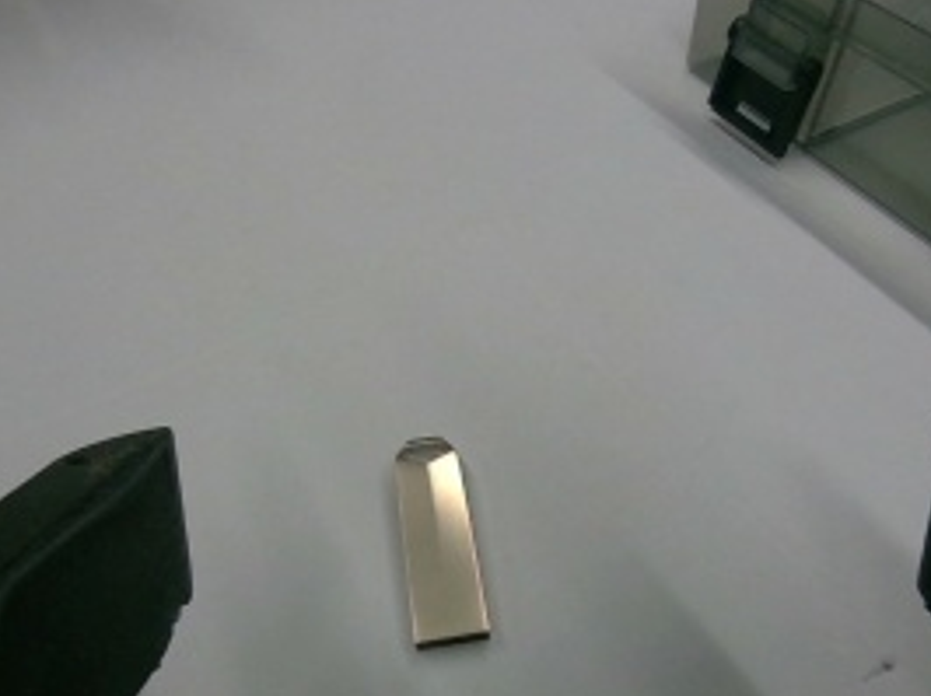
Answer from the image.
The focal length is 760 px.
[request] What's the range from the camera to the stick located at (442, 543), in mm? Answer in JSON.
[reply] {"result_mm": 132}
